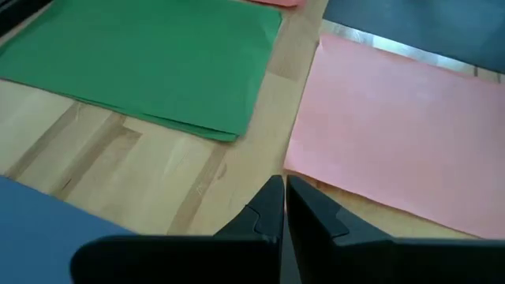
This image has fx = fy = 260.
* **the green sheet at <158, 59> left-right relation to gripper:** left
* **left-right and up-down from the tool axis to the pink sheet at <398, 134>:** right: 15.2 cm, then down: 3.2 cm
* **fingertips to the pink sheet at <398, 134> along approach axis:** 17.8 cm
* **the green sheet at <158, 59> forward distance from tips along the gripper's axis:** 23.1 cm
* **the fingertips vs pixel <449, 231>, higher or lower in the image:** higher
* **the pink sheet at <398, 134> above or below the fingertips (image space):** above
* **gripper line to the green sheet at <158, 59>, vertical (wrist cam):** up: 4.7 cm
